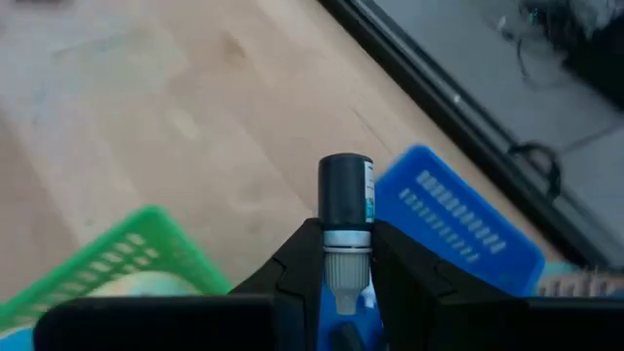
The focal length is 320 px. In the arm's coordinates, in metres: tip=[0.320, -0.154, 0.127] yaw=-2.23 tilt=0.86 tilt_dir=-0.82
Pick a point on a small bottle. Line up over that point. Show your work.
Small bottle: pixel (345, 216)
Going straight down, the gripper lands at: (344, 230)
Offset right in the image ≈ -0.003 m
Offset up in the image ≈ -0.001 m
Image right, in the arm's axes = (cos(yaw), sin(yaw)) = (cos(-2.23), sin(-2.23)) = (-0.612, -0.790)
Image up, in the arm's axes = (-sin(yaw), cos(yaw)) = (0.790, -0.612)
Move = offset right × image right + offset up × image up = -0.003 × (-0.612, -0.790) + (-0.001) × (0.790, -0.612) = (0.001, 0.003) m
Goal = tip + move = (0.320, -0.154) + (0.001, 0.003) = (0.321, -0.151) m
Length of the move = √(0.001² + 0.003²) = 0.003 m
Lined up already (within 0.02 m)? 0.003 < 0.02, so yes
